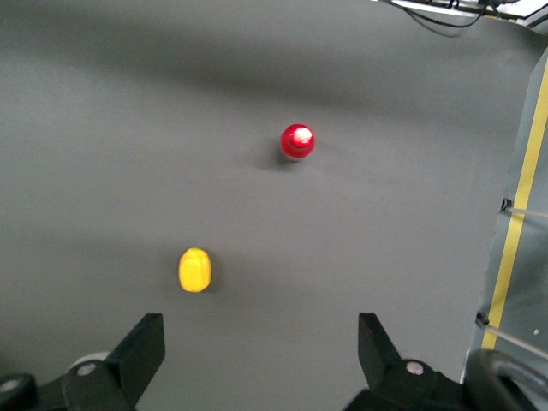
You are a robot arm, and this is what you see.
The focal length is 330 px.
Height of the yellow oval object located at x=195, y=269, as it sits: 4.2 centimeters
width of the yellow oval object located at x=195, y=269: 5.4 centimeters
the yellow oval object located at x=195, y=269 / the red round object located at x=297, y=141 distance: 29.8 centimeters
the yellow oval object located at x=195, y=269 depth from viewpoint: 57.1 centimeters
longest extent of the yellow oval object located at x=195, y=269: 7.7 centimeters
